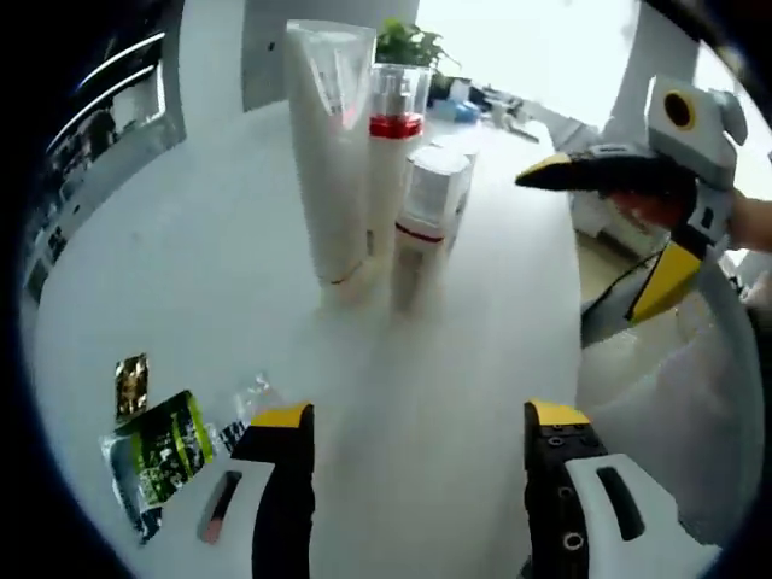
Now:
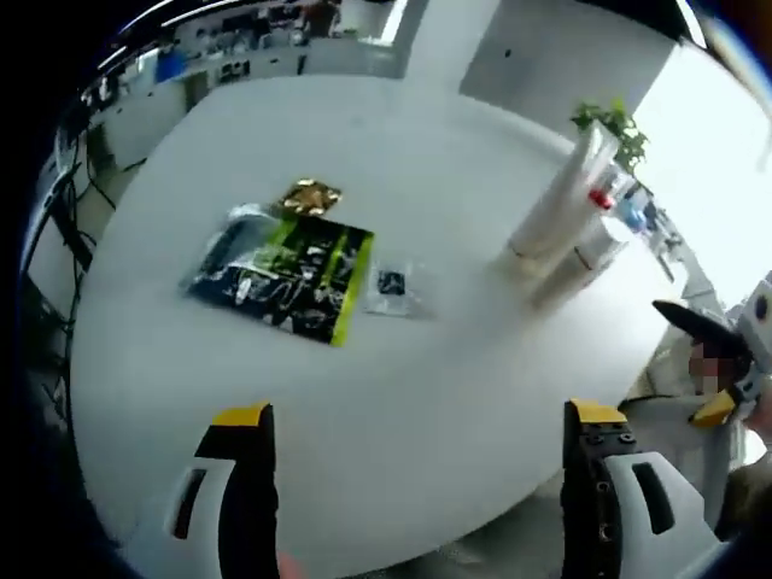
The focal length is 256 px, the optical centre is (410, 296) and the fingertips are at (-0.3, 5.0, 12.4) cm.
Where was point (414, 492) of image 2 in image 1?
out of view
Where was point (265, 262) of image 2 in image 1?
[151, 494]
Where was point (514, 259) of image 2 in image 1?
[339, 289]
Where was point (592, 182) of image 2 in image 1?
[364, 112]
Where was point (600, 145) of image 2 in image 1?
[333, 53]
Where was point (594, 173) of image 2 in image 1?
[353, 100]
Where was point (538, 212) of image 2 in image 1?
[316, 219]
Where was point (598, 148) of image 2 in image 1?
[335, 60]
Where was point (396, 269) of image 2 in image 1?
[230, 420]
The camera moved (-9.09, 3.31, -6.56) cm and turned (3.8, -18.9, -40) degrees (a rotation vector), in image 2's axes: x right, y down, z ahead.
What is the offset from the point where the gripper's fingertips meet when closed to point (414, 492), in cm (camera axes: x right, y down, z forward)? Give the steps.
Same point in image 1: out of view, so can't triangulate
Depth ≈ 13.5 cm
Right of the camera ≈ 0.3 cm
Down from the camera ≈ 13.2 cm
From the fingertips = (right, down, depth) - fingertips = (0.3, 13.2, 13.5) - (-0.3, 5.0, 12.4) = (0.6, 8.2, 1.1) cm
Is that point where the fingertips would close? no
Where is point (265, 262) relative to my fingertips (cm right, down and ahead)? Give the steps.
Same point in image 1: (151, 494)
Lens distortion: too large to triangulate
Depth ≈ 19.2 cm
Right of the camera ≈ -12.4 cm
Down from the camera ≈ -2.9 cm
From the fingertips = (right, down, depth) - fingertips = (-12.4, -2.9, 19.2) - (-0.3, 5.0, 12.4) = (-12.1, -7.9, 6.8) cm
Is that point where the fingertips would close? no
